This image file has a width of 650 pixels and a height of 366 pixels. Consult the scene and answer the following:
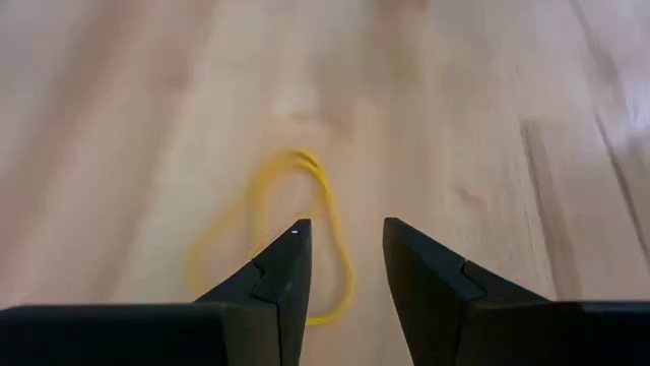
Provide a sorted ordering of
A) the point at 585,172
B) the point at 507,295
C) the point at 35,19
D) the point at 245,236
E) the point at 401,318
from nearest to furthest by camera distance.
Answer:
the point at 507,295
the point at 401,318
the point at 245,236
the point at 585,172
the point at 35,19

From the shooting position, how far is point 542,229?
164 millimetres

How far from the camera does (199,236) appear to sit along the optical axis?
6.07 inches

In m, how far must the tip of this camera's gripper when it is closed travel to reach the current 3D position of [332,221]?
0.05

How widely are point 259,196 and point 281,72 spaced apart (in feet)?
0.27

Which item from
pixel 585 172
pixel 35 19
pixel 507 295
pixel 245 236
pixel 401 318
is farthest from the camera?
pixel 35 19

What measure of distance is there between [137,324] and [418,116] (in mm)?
181

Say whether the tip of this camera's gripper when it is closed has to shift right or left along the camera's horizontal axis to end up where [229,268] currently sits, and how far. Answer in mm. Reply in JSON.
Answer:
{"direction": "left", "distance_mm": 53}

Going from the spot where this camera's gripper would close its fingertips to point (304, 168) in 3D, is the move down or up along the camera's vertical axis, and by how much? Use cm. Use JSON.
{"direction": "up", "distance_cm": 2.5}

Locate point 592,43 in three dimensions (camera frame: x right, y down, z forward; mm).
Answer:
(182, -94, 222)

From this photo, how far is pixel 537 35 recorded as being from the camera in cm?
22.4

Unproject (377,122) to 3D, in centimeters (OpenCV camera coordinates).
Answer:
(3.0, -3.3, 18.7)

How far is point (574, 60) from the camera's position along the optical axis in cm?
21.5

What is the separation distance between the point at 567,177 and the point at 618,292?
5.9cm

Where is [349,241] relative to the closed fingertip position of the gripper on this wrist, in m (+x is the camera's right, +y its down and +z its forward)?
(0.002, 0.010, 0.047)

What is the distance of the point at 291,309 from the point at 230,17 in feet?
0.68

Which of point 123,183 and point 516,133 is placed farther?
point 516,133

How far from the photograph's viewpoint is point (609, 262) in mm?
157

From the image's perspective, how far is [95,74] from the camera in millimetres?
193

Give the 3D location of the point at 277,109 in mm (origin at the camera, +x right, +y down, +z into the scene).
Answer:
(-26, -41, 187)

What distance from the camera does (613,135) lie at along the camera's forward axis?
0.19m

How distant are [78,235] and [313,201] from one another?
0.360 feet

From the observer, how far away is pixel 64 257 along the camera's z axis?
0.15 m

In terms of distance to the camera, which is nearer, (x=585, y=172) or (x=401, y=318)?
(x=401, y=318)

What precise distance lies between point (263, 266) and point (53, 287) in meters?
0.13

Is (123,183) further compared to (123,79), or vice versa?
(123,79)

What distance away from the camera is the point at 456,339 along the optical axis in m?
0.06
